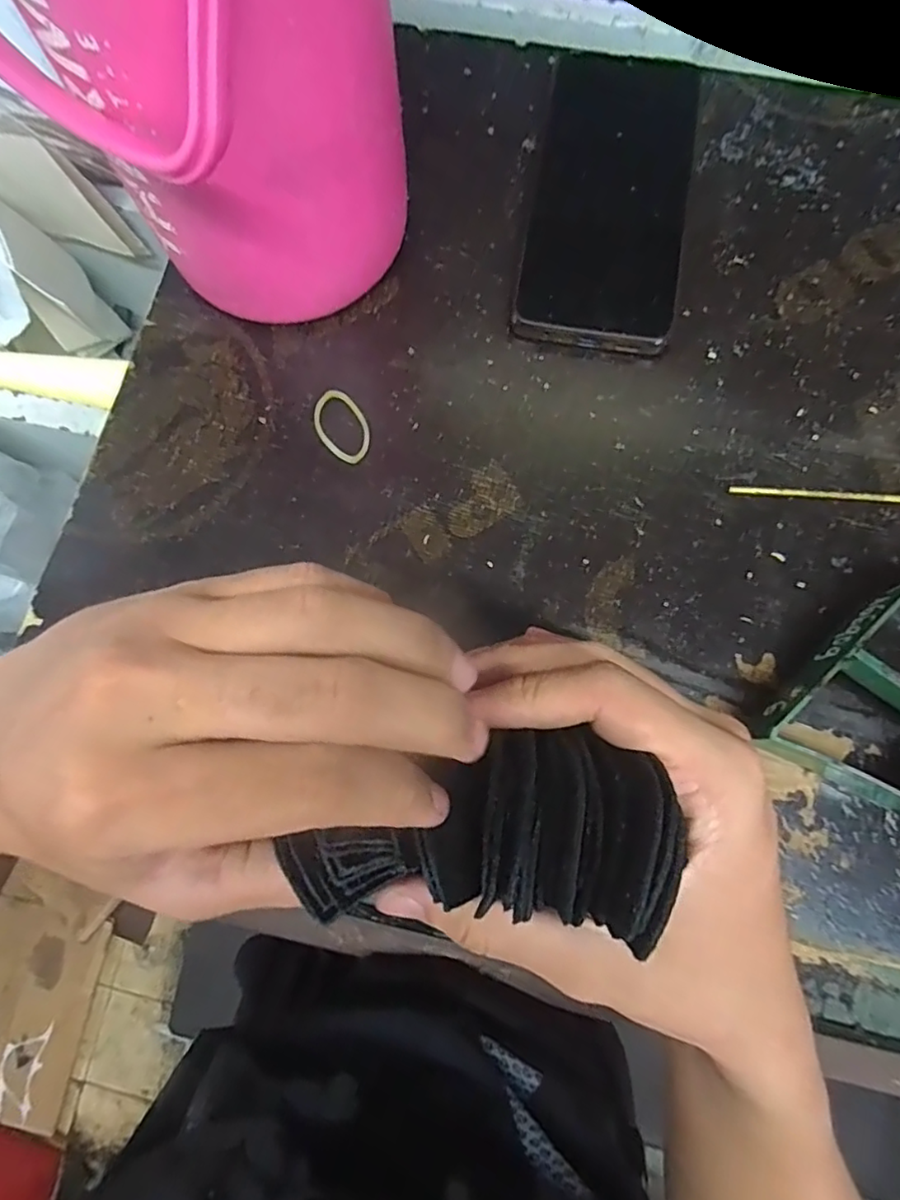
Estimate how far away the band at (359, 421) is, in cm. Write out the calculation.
Edges: (342, 391), (342, 462)
Actual size across the view ≈ 3.2 cm
Apparent size = 462 - 391 = 71 px
Focal length ≈ 590 px
Distance from the camera = focal length · actual size / apparent size = 590 · 3.2 / 71 = 26.6 cm
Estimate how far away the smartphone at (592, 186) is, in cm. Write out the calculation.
Edges: (630, 60), (586, 348)
Actual size across the view ≈ 14.0 cm
Apparent size = √((630 - 586)² + (348 - 60)²) = 291 px
Distance from the camera = focal length · actual size / apparent size = 590 · 14.0 / 291 = 28.4 cm
